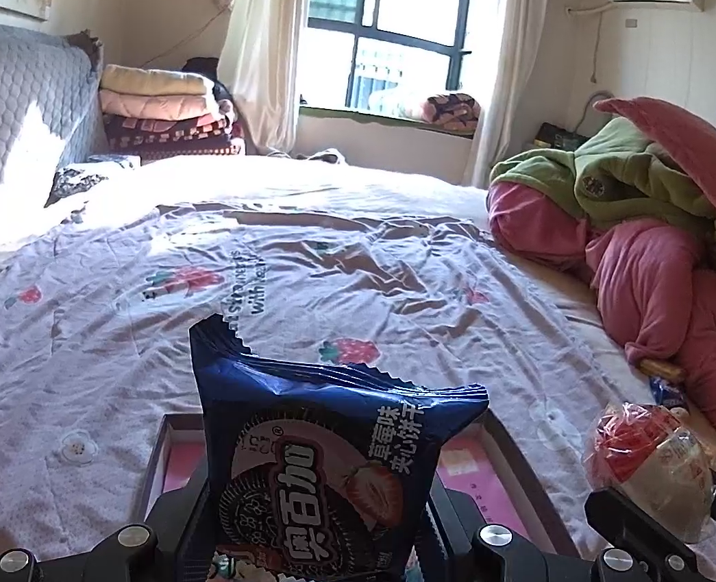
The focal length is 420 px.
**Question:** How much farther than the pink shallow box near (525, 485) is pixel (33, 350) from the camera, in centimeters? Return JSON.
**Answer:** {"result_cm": 7.0}

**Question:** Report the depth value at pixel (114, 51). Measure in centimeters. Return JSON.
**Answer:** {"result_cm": 192.2}

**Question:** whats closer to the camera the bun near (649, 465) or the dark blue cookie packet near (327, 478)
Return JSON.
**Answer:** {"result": "dark blue cookie packet"}

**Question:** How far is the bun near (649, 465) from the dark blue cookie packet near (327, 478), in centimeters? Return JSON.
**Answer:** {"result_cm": 12.6}

